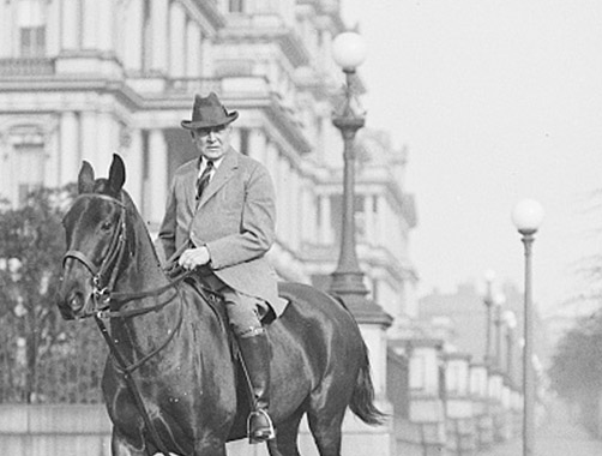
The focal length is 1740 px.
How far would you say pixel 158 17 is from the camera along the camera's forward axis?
6276cm

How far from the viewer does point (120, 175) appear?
836cm

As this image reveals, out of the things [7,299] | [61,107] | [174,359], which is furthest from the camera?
[61,107]

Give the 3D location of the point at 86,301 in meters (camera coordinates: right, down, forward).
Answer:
(-0.99, 0.34, 8.11)

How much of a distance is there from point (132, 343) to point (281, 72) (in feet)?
232

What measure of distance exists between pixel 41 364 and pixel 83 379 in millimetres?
663

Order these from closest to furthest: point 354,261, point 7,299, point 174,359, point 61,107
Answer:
1. point 174,359
2. point 354,261
3. point 7,299
4. point 61,107

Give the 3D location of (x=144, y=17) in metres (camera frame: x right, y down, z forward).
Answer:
(-5.50, -7.41, 62.60)

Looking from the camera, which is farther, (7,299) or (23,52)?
(23,52)

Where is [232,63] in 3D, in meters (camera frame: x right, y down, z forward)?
(-2.87, -6.91, 74.12)

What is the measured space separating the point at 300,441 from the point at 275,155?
49554 mm

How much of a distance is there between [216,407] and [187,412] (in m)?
0.18

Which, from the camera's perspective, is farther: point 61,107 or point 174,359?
point 61,107

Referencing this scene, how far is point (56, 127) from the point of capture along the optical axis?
57713 mm

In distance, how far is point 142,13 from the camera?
62.3 metres

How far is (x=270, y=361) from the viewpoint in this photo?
29.8 feet

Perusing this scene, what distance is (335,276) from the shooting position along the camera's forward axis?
22559 millimetres

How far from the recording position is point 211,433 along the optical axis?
8.61 metres

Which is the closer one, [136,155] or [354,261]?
[354,261]

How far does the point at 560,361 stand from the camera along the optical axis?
75924 millimetres

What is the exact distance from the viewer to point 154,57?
63.1m

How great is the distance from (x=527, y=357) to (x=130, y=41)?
41755 mm

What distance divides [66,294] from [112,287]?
0.35 meters
